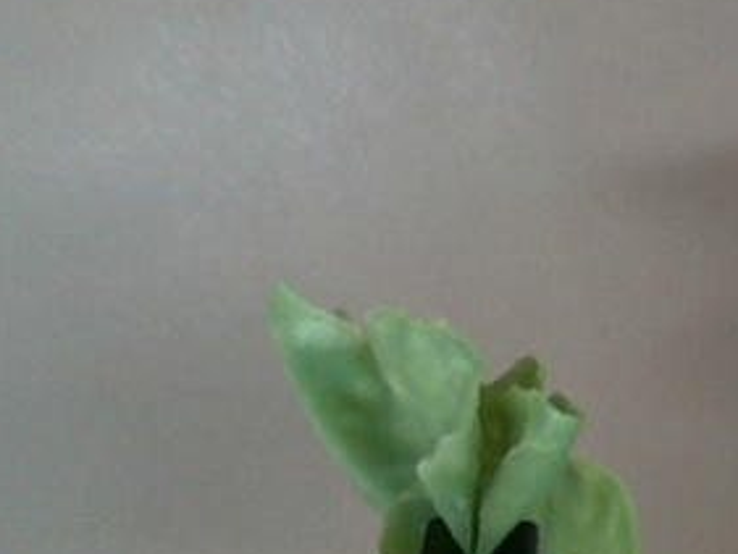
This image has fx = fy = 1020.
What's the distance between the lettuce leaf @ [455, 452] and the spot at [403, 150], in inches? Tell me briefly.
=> Somewhere around 9.3 in.
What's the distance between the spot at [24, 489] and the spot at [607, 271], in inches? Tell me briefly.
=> Somewhere around 10.1 in.
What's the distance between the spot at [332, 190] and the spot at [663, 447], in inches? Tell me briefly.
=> Somewhere around 6.2 in.
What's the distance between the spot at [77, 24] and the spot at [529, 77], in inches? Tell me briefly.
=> Somewhere around 6.7 in.
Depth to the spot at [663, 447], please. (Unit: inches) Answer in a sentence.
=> The camera is 14.8 in from the spot at [663, 447].
